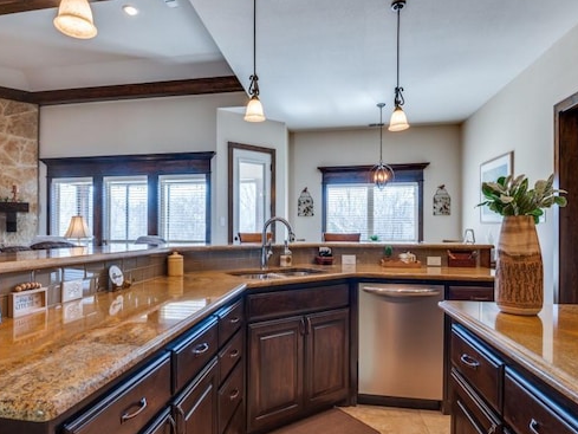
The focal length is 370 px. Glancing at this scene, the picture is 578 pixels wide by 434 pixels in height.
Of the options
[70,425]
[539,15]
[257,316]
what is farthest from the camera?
[539,15]

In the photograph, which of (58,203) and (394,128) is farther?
(58,203)

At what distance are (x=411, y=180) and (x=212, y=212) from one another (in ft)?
11.3

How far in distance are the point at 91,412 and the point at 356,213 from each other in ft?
20.2

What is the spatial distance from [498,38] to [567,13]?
504 millimetres

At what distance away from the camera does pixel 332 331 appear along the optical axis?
2.39 m

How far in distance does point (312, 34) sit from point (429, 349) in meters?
2.70

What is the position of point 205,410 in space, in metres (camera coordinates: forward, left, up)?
(1.35, 0.32, -0.74)

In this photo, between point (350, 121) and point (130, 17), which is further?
point (350, 121)

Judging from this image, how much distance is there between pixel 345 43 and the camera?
137 inches

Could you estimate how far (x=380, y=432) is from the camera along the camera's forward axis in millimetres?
2235

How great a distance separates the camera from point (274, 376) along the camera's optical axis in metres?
2.11

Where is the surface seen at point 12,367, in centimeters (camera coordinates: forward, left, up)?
(75, 60, -32)

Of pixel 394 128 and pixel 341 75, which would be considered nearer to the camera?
pixel 394 128

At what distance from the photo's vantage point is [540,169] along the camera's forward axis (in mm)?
3722

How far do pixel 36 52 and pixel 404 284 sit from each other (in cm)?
573

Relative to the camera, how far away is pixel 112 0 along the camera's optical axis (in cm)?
365

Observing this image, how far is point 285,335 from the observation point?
7.07 feet

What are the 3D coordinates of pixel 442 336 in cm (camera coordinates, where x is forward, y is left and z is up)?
(246, -101, -79)

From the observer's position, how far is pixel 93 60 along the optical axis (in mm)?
5299

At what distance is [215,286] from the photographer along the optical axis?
190cm

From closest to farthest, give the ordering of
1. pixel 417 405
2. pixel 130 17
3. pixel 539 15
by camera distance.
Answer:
pixel 417 405 < pixel 539 15 < pixel 130 17

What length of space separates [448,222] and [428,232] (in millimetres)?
349
